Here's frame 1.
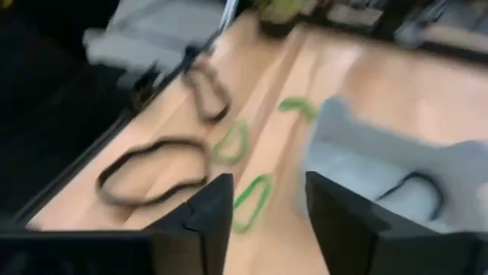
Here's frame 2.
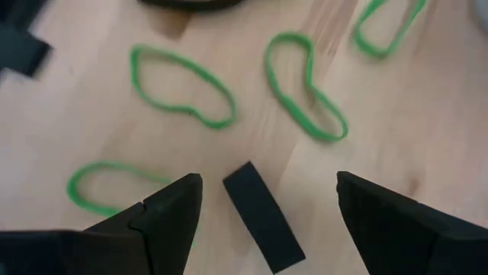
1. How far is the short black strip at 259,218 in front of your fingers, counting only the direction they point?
20 millimetres
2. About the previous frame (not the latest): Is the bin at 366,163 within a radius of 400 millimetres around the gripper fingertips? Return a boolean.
true
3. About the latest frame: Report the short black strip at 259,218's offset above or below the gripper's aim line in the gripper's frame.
down 36 millimetres
